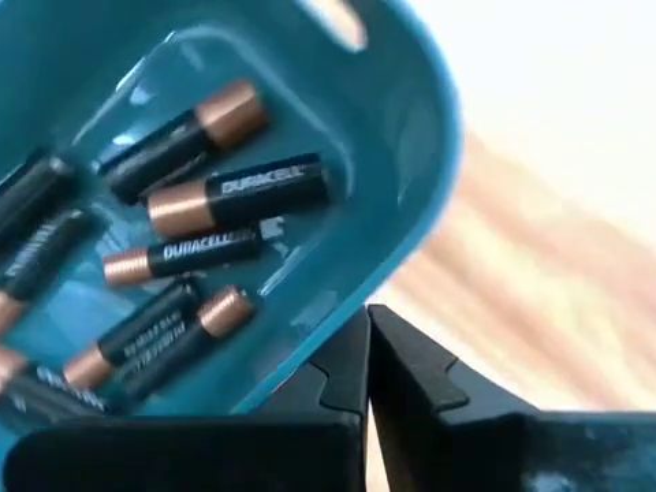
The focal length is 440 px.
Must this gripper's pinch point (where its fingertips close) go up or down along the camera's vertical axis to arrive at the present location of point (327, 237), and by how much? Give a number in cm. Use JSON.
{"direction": "up", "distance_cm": 2.1}

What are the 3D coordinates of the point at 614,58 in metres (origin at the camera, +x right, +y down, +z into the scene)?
(0.087, -0.057, 0.134)

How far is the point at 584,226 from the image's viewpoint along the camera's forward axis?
0.13m

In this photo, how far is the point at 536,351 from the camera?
134mm

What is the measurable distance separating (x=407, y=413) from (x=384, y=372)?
13 millimetres

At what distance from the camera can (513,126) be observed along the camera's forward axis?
13.5 centimetres

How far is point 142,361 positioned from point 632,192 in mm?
155

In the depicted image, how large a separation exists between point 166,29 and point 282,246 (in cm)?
7.3

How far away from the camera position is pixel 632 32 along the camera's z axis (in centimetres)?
13.4

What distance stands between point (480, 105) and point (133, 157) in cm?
10.4

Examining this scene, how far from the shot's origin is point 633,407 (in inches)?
5.26

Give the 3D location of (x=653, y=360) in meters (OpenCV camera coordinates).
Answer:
(0.099, 0.035, 0.134)

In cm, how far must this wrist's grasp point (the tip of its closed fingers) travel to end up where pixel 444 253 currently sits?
4.0

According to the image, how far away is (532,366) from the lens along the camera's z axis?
0.441 feet

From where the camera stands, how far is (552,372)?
134 mm

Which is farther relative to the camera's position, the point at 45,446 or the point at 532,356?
the point at 532,356

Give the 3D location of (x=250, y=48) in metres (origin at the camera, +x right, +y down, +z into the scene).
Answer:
(-0.023, -0.058, 0.131)

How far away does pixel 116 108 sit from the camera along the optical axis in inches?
5.24

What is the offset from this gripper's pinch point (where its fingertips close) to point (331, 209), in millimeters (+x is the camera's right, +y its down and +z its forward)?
(-10, -29, 20)

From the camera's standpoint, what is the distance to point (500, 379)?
13.5cm

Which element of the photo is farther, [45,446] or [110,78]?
[110,78]

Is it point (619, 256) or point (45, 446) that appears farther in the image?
point (619, 256)

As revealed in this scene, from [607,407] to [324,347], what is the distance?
107 mm

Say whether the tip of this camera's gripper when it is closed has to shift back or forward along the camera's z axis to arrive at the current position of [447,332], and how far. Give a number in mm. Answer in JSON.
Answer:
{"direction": "forward", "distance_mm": 26}
